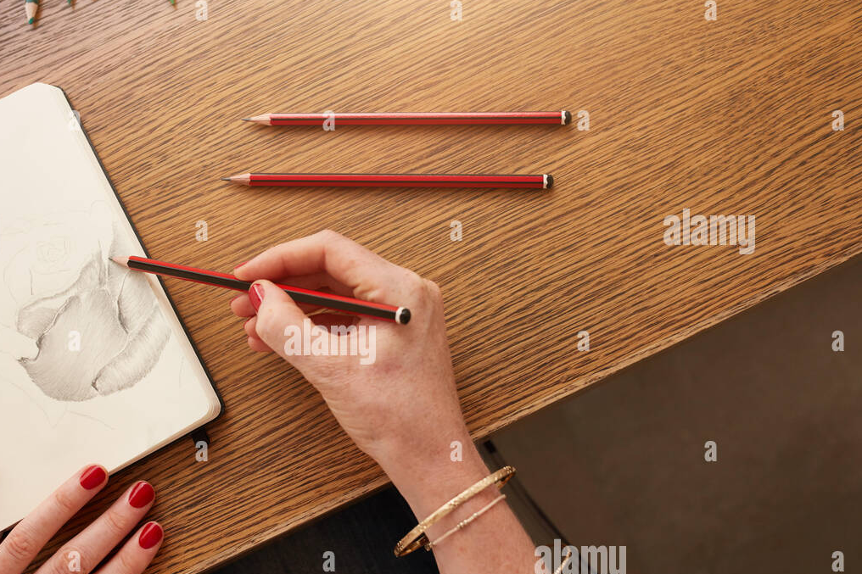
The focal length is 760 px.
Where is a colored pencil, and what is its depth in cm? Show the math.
Position in the image: (395, 181)
Opposite edges: (223, 181), (551, 182)
Apparent size = sqrt((551 - 223)^2 + (182 - 181)^2) = 328 px
Actual size: about 17.0 cm
Depth = focal length * actual size / apparent size = 760 * 17.0 / 328 = 39.4 cm
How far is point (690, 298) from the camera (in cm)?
38.2
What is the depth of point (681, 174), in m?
0.393
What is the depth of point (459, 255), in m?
0.392
